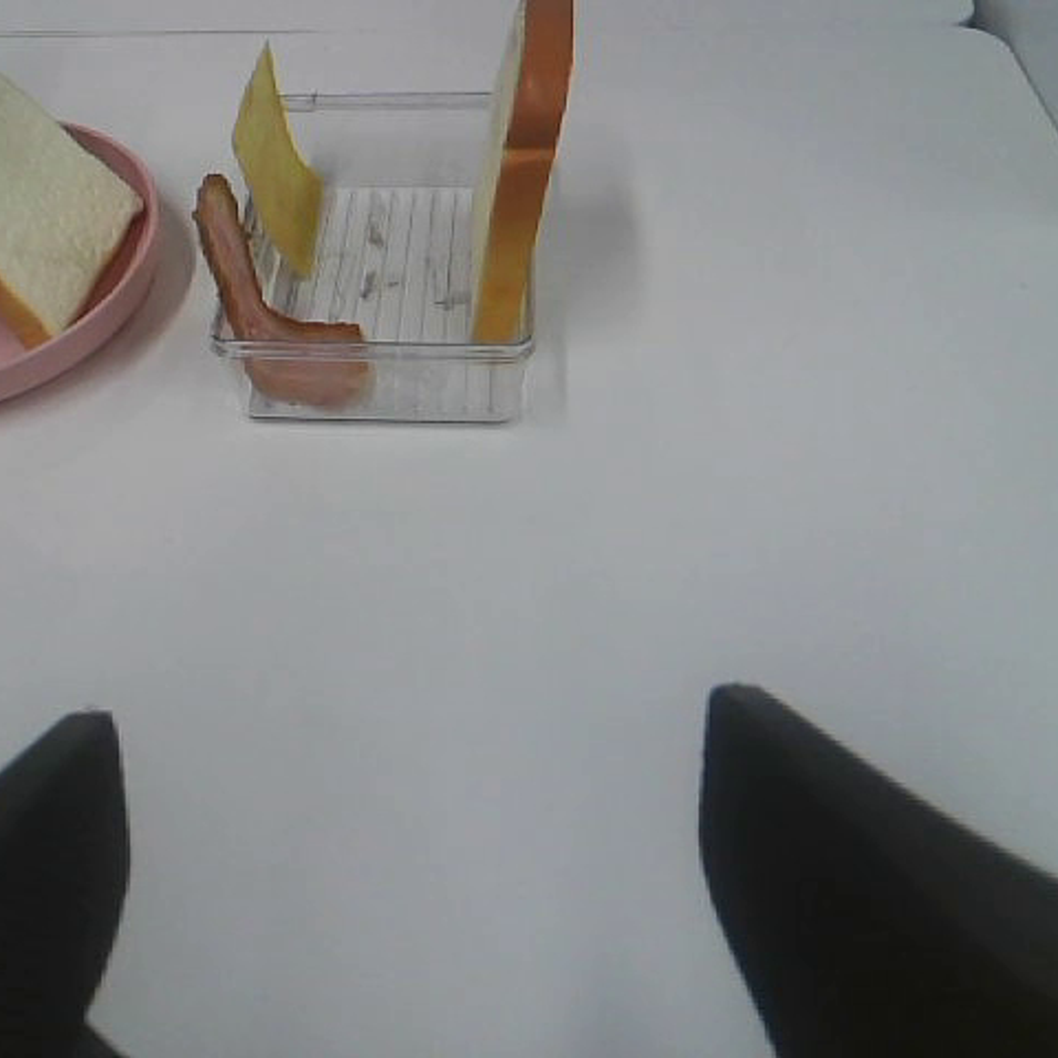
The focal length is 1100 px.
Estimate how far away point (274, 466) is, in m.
0.465
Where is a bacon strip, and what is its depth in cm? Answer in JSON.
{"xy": [322, 384], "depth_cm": 46.4}
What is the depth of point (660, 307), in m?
0.515
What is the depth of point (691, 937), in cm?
33.3
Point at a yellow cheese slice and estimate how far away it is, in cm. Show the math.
Position in the image: (285, 188)
Opposite edges: (246, 87), (314, 264)
Span in pixels = √((314 − 246)² + (264 − 87)²) = 190 px
Real span ≈ 9.0 cm
Distance from the camera = focal length × real span / span in pixels = 1100 × 9.0 / 190 = 52.1 cm
